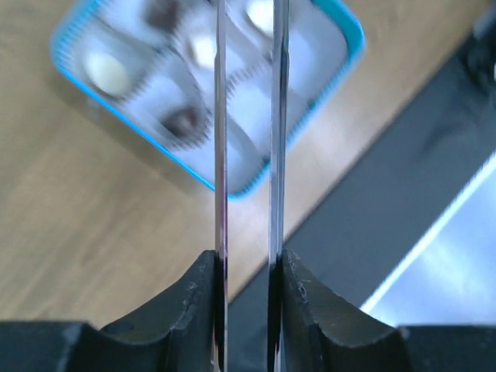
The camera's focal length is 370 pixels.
left or right of the jaws: the white chocolate located at x=107, y=75 -> left
How much reach is still needed along the approach axis to get level with the white chocolate located at x=107, y=75? A rough figure will do. -> 20 cm
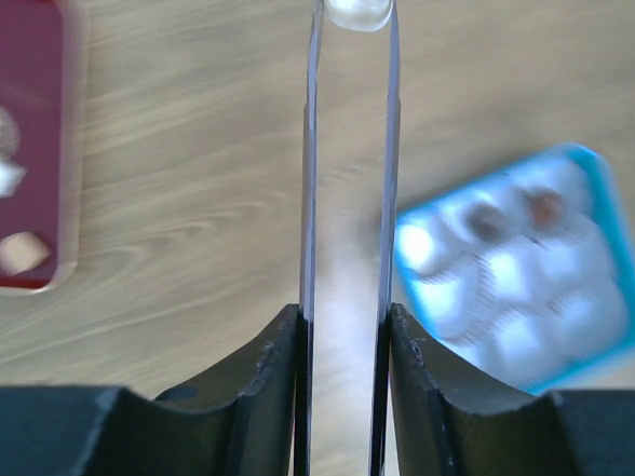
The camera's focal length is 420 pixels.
left or right of the jaws: the red tray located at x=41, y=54 -> left
How much reach is still needed along the approach axis to get level with the red tray? A rough figure will do. -> 27 cm
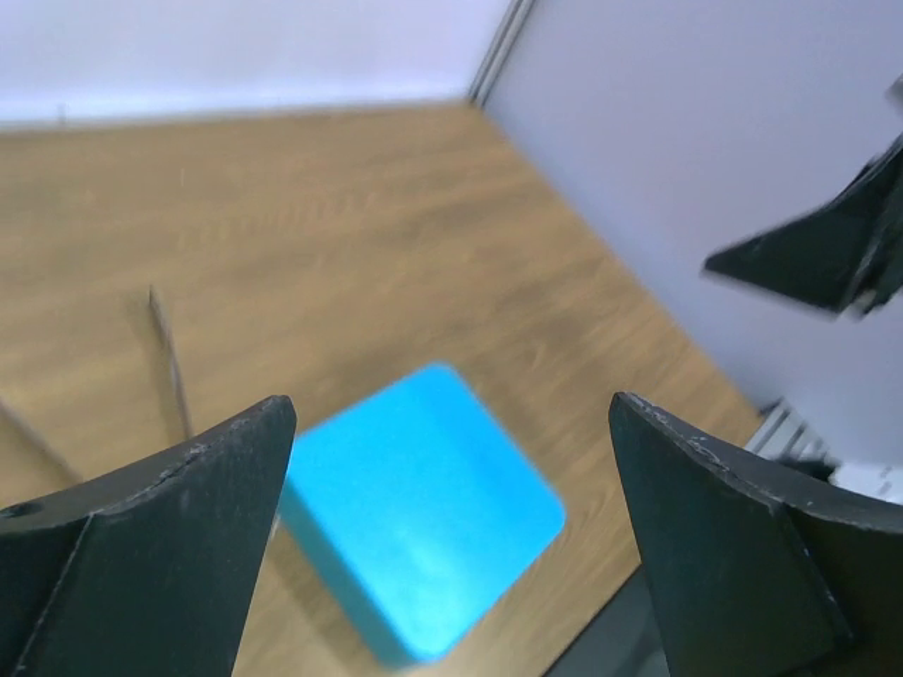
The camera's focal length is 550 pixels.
left or right of the jaws: the blue lid -> left
How much reach is still needed along the approach axis to get level with the blue lid? A rough figure will do. -> 9 cm
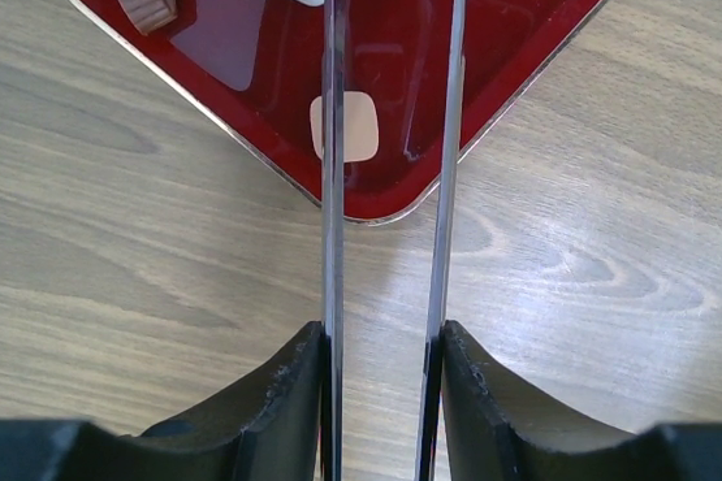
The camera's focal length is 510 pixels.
left or right of the jaws: the red tray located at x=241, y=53 -> left
How much reach is still needed along the approach axis to get level with the red tray? A rough figure will do. -> 12 cm
